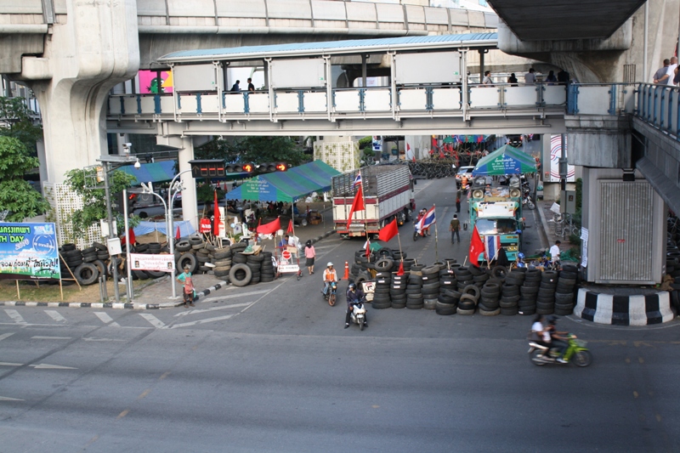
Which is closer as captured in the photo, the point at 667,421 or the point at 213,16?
the point at 667,421

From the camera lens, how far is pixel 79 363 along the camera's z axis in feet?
59.5

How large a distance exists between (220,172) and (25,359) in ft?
26.1

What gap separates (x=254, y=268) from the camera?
86.7 ft

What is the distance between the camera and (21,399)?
15.8m

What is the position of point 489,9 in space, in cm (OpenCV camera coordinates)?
(1581, -2298, 7694)

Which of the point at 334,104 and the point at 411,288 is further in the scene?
the point at 334,104

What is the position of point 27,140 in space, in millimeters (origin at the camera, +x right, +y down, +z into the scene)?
(-15682, -4310, 36438)

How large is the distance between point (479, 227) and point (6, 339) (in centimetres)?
1661

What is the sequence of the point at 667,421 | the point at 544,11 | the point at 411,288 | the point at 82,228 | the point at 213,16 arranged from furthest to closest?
the point at 213,16 > the point at 82,228 > the point at 411,288 > the point at 544,11 > the point at 667,421

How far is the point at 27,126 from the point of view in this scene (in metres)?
37.2

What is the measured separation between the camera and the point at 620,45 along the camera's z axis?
20.0 metres

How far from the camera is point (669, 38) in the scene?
794 inches

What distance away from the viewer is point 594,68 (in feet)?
69.4

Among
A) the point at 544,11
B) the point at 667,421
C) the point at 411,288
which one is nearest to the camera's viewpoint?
the point at 667,421

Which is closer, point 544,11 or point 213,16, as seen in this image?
point 544,11

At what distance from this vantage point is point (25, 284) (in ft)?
91.7

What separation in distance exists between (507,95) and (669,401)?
14719 millimetres

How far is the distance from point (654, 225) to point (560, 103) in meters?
6.20

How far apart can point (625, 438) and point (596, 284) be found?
388 inches

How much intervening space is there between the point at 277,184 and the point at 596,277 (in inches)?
695

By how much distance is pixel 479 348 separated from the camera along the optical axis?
17.7 meters

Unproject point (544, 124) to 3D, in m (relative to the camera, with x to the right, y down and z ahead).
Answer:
(7.32, -3.65, 25.98)
